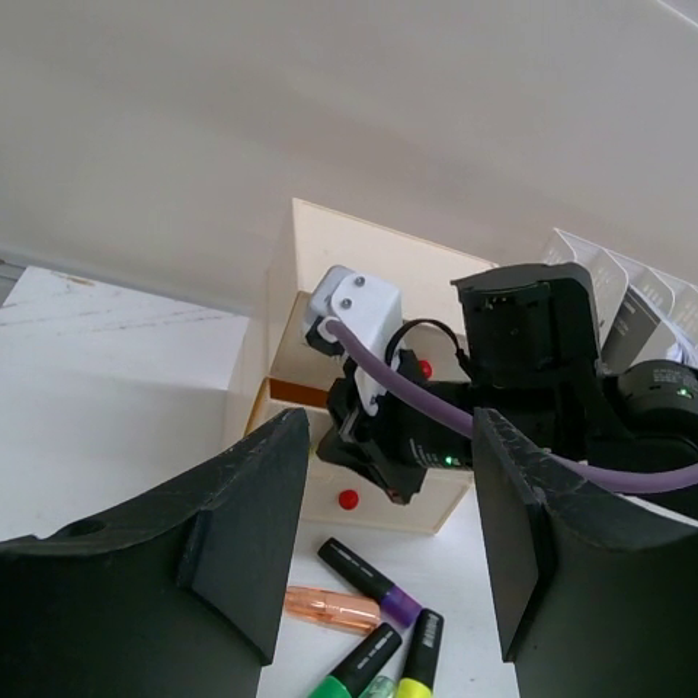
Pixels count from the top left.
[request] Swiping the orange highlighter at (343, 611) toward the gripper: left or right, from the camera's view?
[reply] right
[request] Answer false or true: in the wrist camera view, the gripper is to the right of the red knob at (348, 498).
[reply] true
